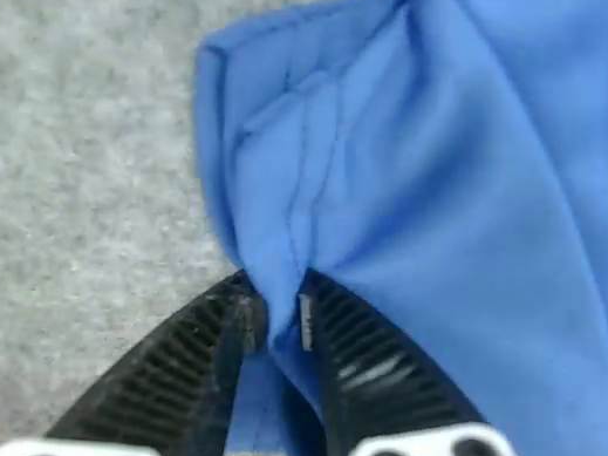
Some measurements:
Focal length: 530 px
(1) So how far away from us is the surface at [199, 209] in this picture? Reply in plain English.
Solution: Relative to the camera, the surface at [199, 209] sits at a depth of 11.1 cm.
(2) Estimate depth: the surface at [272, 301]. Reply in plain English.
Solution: From the viewpoint of this photo, the surface at [272, 301] is 11.6 cm away.
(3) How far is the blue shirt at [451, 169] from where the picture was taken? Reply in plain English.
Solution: The camera sees the blue shirt at [451, 169] at a depth of 10.7 cm.
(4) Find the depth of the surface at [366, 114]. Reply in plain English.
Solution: Seen from the camera, the surface at [366, 114] lies at a depth of 10.2 cm.
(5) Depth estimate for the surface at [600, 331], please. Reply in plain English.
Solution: The z-distance from the camera to the surface at [600, 331] is 12.3 cm.
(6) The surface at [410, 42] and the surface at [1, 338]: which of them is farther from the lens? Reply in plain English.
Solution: Of the pair the surface at [410, 42] and the surface at [1, 338], the one farther out is the surface at [1, 338].
